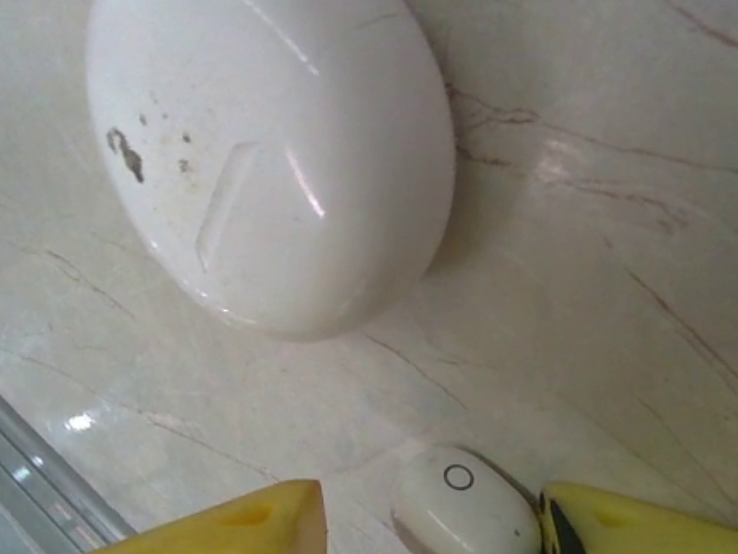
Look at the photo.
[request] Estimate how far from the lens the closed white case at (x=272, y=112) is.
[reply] Maybe 6.4 cm.
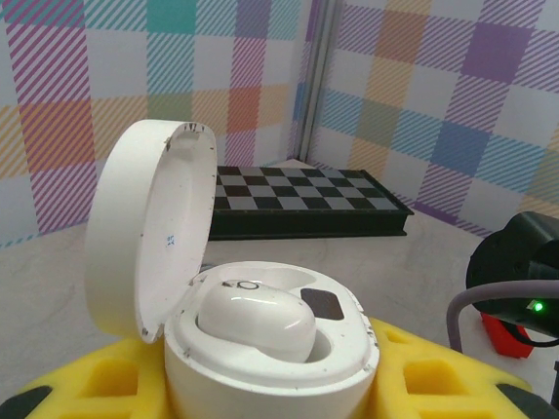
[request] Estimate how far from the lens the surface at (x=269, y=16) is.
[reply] Maybe 70.2 cm.
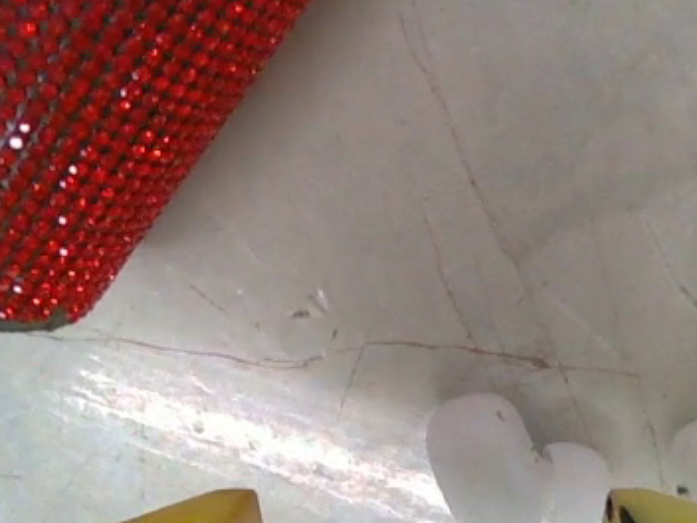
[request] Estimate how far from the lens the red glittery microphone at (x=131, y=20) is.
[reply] Maybe 8.2 cm.
